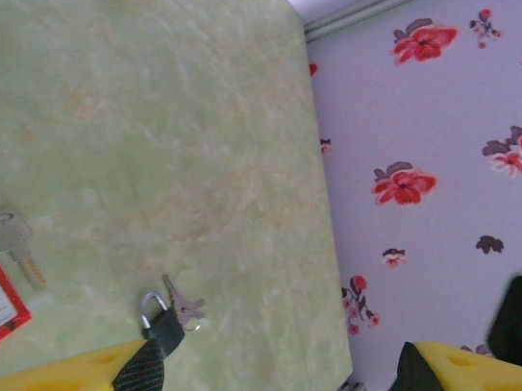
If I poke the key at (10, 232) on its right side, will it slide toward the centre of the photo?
No
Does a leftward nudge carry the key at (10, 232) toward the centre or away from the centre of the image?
Away from the centre
